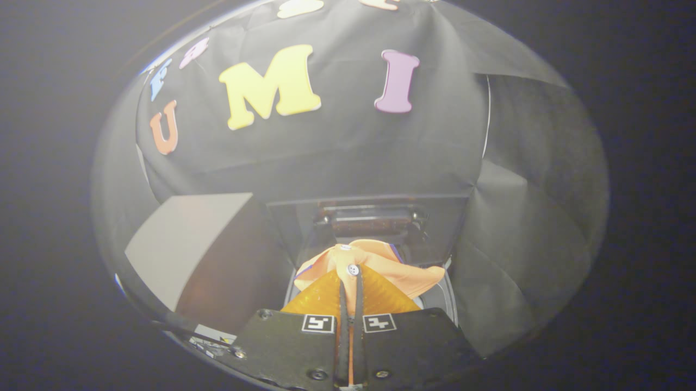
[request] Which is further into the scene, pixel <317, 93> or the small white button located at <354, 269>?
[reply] Pixel <317, 93>.
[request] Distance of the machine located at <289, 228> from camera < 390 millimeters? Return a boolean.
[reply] True
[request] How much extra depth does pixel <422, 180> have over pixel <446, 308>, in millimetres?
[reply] ~450 millimeters.
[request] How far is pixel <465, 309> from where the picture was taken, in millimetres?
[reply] ~551 millimeters.
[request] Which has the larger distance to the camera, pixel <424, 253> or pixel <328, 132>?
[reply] Pixel <328, 132>.
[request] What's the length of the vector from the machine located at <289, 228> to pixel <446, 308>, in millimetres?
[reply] ~379 millimeters.
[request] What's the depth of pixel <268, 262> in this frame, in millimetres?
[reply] ~350 millimeters.
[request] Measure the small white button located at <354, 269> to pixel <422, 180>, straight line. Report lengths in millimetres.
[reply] ~668 millimeters.
